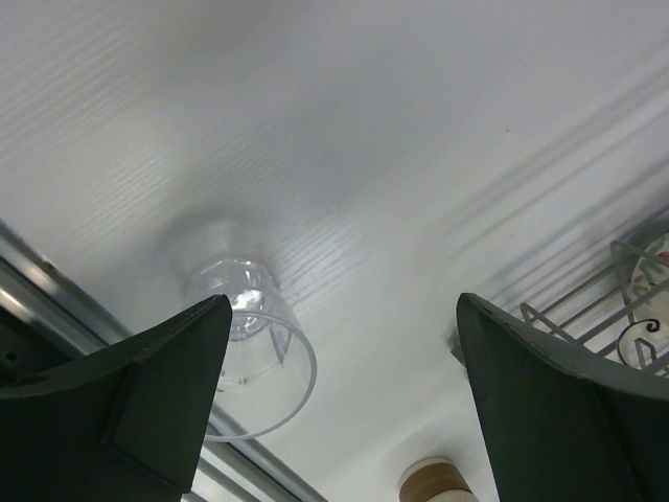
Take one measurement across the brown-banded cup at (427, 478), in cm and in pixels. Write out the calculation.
Actual span ≈ 6.1 cm
Edges: (400, 478), (463, 478)
Span in pixels = 463 - 400 = 63 px
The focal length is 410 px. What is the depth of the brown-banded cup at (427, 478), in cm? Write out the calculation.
Distance from the camera = focal length * actual span / span in pixels = 410 * 6.1 / 63 = 39.7 cm
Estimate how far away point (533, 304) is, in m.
0.364
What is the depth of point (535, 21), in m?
0.270
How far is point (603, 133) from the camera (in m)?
0.317
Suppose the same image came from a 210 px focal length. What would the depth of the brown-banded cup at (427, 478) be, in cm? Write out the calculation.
Distance from the camera = focal length * actual span / span in pixels = 210 * 6.1 / 63 = 20.3 cm
